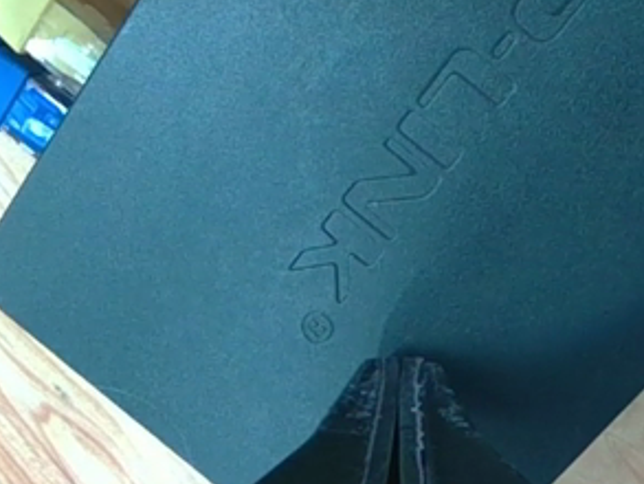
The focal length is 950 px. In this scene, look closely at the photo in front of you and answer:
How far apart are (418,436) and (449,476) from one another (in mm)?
14

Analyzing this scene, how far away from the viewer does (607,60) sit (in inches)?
5.24

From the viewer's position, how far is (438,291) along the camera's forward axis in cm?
14.7

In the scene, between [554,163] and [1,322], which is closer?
[554,163]

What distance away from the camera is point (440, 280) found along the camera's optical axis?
0.481ft

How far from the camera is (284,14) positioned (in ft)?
0.47

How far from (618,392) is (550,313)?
0.054 ft

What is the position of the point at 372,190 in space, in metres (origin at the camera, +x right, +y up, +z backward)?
(0.008, 0.008, -0.146)

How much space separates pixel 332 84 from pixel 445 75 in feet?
0.06

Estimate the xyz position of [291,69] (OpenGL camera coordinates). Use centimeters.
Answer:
(-0.4, 2.6, -14.6)

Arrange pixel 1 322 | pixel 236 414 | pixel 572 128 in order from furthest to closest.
pixel 1 322 > pixel 236 414 > pixel 572 128

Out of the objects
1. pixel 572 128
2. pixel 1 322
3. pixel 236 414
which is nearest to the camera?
pixel 572 128

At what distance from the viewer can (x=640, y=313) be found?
0.14m

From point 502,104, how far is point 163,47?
0.05 m

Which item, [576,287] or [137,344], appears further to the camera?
[137,344]

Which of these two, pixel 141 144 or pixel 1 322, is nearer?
pixel 141 144

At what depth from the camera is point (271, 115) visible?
0.15 meters

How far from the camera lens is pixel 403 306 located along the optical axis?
0.15m

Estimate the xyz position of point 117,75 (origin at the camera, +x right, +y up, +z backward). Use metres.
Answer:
(-0.032, 0.026, -0.153)

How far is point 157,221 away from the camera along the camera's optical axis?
15.7cm

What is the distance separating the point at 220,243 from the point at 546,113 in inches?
2.18

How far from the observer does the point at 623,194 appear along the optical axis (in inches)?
5.38

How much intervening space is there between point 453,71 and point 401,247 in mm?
28
